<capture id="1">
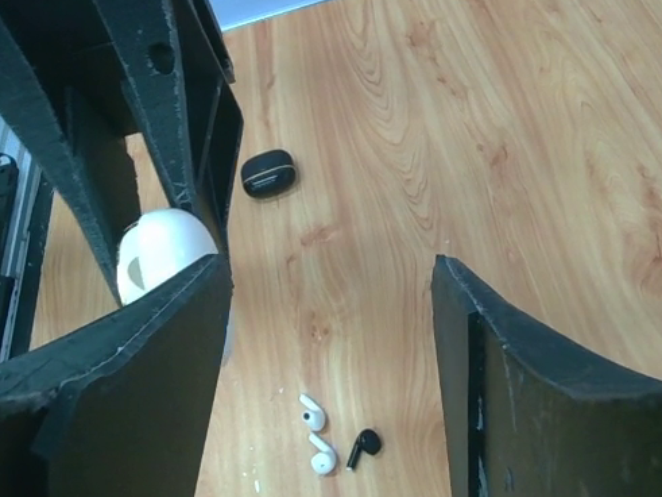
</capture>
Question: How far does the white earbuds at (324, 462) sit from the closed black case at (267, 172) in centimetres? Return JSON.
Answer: {"value_cm": 26.4}

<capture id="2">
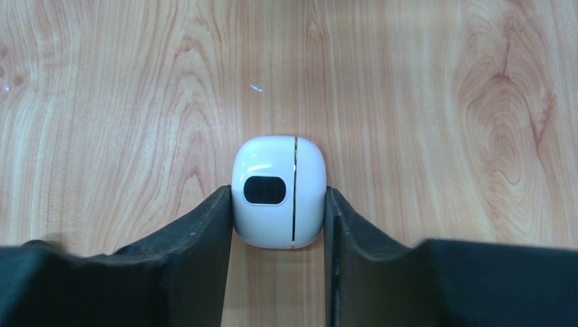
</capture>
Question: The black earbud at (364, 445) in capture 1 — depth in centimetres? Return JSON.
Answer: {"value_cm": 41.7}

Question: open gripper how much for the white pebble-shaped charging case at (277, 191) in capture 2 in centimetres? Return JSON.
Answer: {"value_cm": 4.2}

